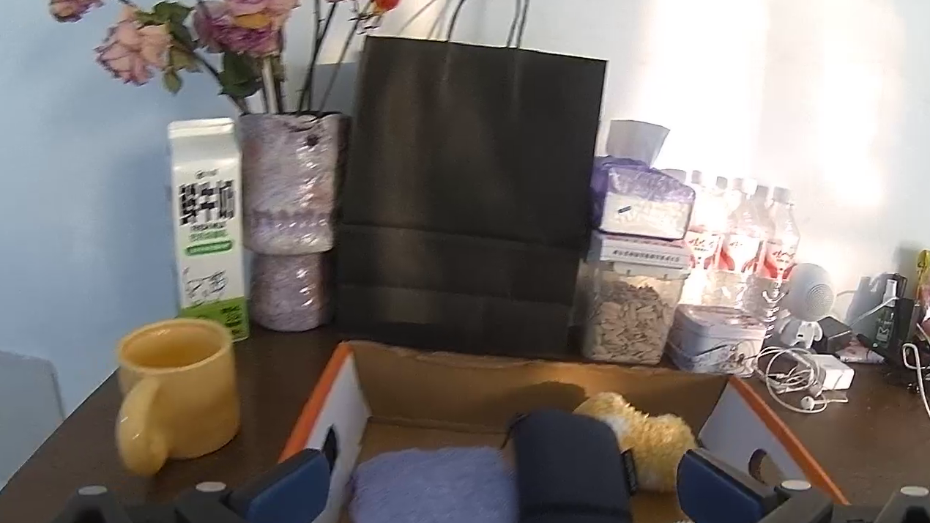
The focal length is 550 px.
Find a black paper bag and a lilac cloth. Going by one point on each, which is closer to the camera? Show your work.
Black paper bag: pixel (468, 204), depth ≈ 55.5 cm
Lilac cloth: pixel (431, 508), depth ≈ 28.3 cm
Depths: 28.3 < 55.5
Closer to the camera: lilac cloth
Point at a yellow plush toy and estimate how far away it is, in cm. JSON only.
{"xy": [644, 435], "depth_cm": 37.7}
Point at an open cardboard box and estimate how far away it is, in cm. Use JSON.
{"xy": [545, 370], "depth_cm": 43.2}
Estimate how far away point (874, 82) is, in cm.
62.6
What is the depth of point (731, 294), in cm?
67.9
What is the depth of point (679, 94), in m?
0.627
